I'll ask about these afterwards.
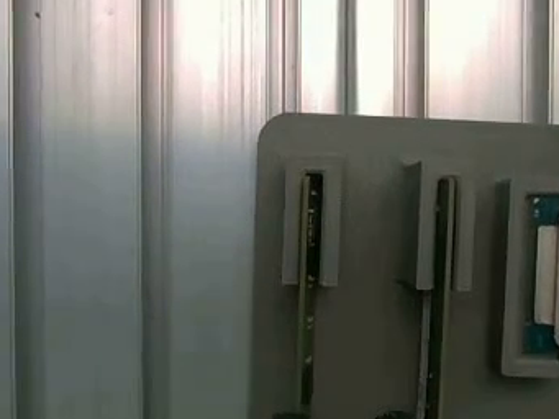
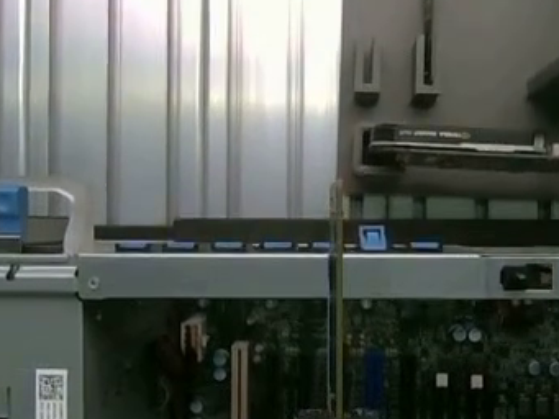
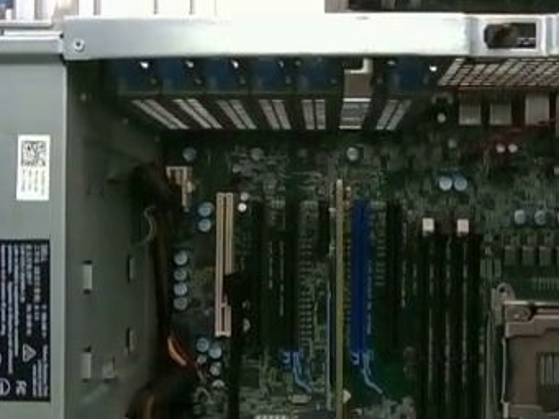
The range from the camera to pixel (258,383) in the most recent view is 395 millimeters.
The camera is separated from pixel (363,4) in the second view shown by 409 millimeters.
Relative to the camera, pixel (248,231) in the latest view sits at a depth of 398 millimeters.
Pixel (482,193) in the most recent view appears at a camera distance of 390 millimeters.
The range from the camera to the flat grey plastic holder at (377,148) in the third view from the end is 196 millimeters.
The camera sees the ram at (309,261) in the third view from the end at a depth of 175 millimeters.
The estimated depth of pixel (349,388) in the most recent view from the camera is 391 millimeters.
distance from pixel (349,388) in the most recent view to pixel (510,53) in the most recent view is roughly 229 millimeters
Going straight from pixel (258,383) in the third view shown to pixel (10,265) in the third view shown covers 185 millimeters.
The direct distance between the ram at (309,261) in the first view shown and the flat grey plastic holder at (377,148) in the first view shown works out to 45 millimeters.
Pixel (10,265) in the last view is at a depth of 259 millimeters.
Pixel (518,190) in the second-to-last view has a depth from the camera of 402 millimeters.
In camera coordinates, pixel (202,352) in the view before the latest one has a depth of 385 millimeters.
